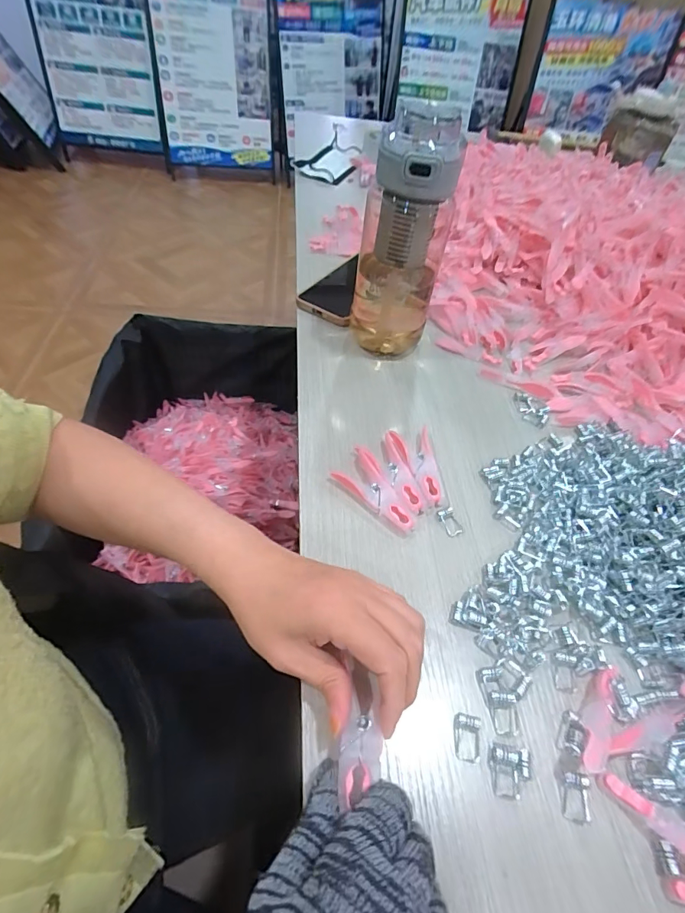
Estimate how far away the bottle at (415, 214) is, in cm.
42.1
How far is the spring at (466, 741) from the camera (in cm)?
25.5
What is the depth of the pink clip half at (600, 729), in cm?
26.0
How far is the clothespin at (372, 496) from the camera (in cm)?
35.5
